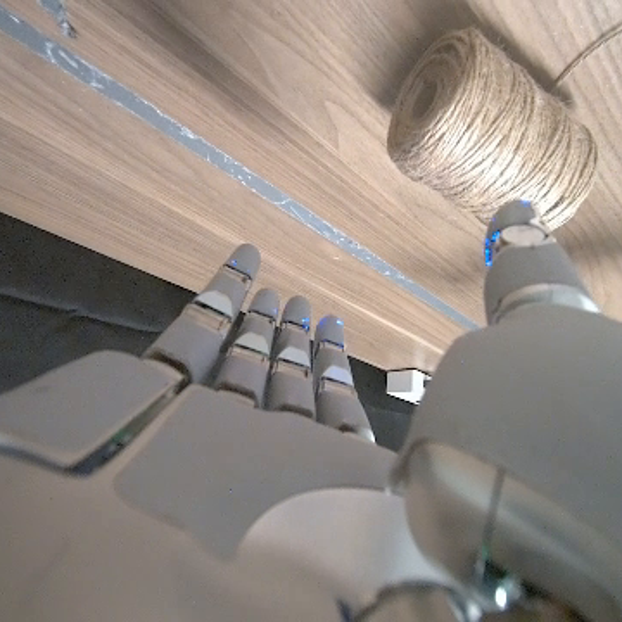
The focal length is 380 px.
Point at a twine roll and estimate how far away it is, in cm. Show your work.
Position in the image: (491, 144)
Endpoints: (409, 75), (574, 213)
Apparent size = sqrt((574 - 409)**2 + (213 - 75)**2) = 215 px
Real size ~ 11.5 cm
Depth = focal length * real size / apparent size = 380 * 11.5 / 215 = 20.3 cm
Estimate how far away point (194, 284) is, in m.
0.533
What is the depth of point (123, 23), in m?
0.218
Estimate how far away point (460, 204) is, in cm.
22.5
